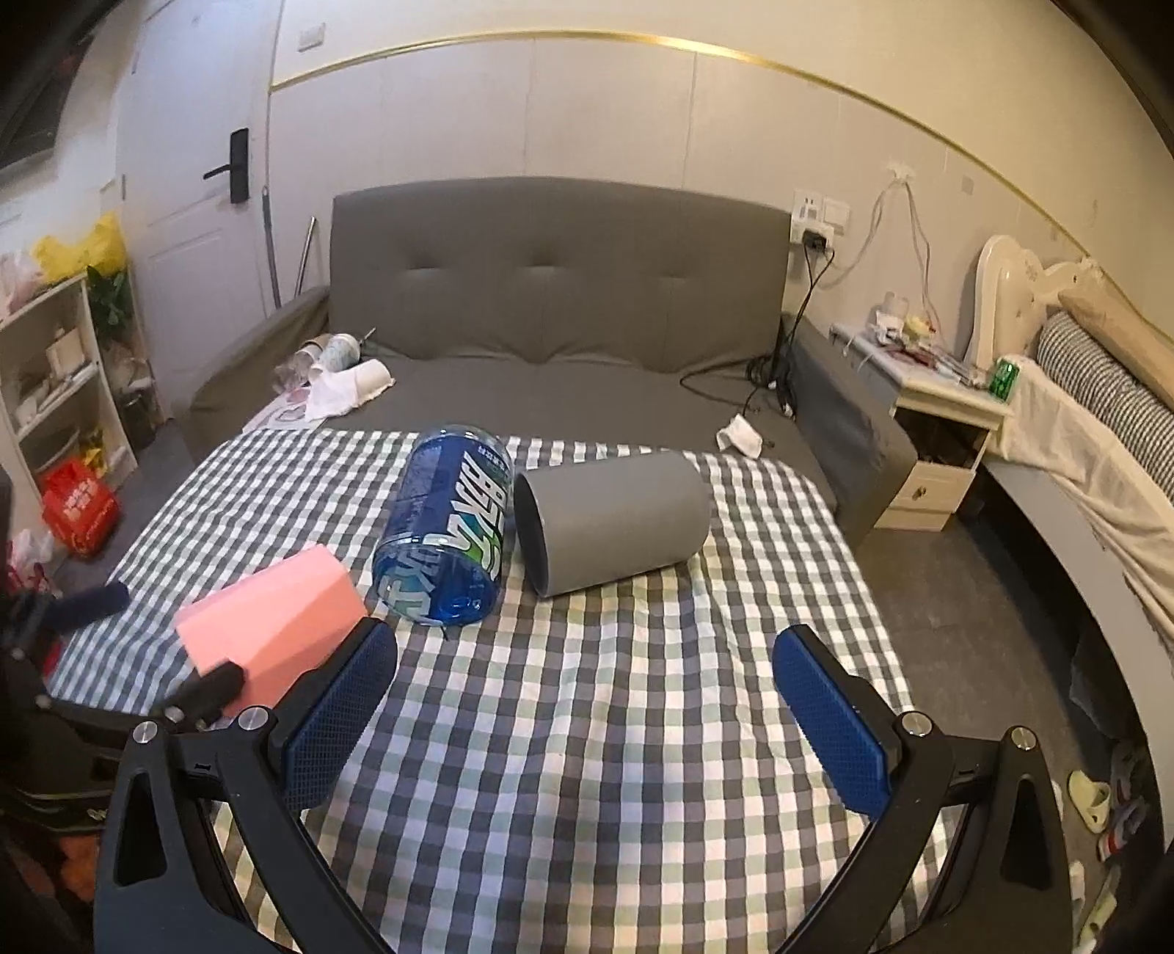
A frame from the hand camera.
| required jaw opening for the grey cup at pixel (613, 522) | 3 inches |
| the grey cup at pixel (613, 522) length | 5 inches |
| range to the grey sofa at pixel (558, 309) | 40 inches |
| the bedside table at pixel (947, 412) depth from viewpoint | 34 inches |
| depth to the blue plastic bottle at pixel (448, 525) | 8 inches |
